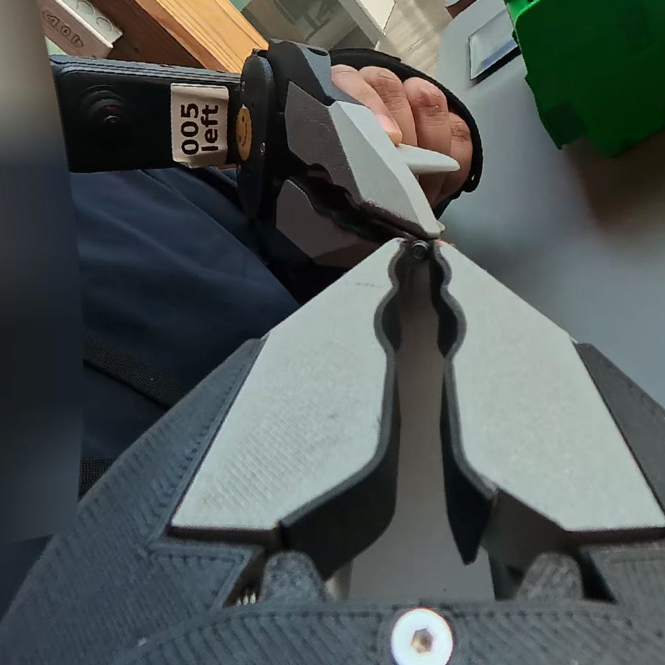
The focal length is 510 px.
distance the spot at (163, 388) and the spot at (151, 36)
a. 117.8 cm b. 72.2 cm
b
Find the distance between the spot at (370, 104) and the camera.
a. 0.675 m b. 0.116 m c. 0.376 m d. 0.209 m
d
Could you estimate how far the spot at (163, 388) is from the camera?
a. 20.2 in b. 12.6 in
b
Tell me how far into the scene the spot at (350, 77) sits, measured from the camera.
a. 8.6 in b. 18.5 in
a
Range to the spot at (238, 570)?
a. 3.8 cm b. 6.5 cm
b
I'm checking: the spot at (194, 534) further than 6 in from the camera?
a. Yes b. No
b
